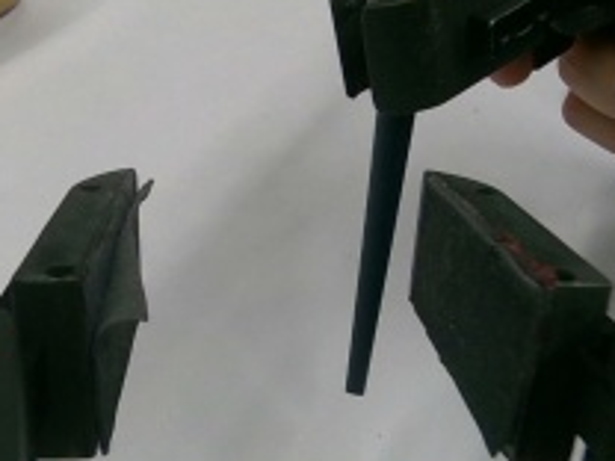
**Question:** Estimate how far from the lens point column 45, row 146 is. (Unit: mm) Roughly is fine.
**Answer:** 268 millimetres

**Question:** Does point column 365, row 429 appear closer to the camera than point column 385, row 51 in this picture? Yes or no?
**Answer:** no

**Question:** Is point column 521, row 276 in front of point column 498, row 33, as seen from the camera? Yes or no?
**Answer:** yes

**Question:** What is the distance between the camera and point column 149, row 193 in mm? Roughly is fine.
**Answer:** 263 millimetres

**Question:** Depth of point column 483, row 282 from the viewer in mm? Roughly is fine.
**Answer:** 87 millimetres

